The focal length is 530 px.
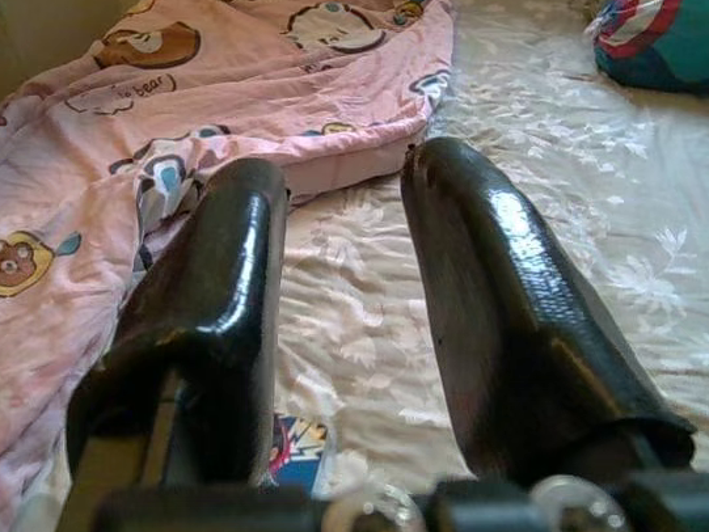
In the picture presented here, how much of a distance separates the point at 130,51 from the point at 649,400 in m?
0.945

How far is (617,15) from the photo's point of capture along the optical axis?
0.936 meters

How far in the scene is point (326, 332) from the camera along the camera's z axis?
1.701 ft

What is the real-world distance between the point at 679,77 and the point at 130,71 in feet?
3.068

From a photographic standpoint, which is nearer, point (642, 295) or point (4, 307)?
point (4, 307)

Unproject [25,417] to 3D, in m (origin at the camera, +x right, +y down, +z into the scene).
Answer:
(-0.238, 0.109, 0.373)

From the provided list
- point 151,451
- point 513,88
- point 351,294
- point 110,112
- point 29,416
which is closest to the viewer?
point 151,451

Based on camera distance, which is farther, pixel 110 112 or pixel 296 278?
pixel 110 112

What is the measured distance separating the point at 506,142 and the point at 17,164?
2.207ft

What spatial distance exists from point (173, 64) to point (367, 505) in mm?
904

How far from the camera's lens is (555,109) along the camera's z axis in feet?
2.930

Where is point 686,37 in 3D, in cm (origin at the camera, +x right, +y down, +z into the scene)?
(56.0, -38.7, 89.4)

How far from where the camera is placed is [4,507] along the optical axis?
0.355m

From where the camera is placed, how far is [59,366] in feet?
1.305

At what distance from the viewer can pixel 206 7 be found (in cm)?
98.7

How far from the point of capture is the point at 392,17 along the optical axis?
1022 millimetres

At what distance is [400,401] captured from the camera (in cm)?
47.2

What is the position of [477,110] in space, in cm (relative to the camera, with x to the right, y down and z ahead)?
(20.1, -25.6, 86.7)

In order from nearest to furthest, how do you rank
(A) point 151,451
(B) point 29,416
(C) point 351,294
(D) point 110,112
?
(A) point 151,451 → (B) point 29,416 → (C) point 351,294 → (D) point 110,112

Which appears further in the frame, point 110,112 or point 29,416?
point 110,112

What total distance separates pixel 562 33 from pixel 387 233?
793mm

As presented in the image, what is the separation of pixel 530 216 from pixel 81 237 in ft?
1.617

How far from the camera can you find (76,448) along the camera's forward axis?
2.64 inches
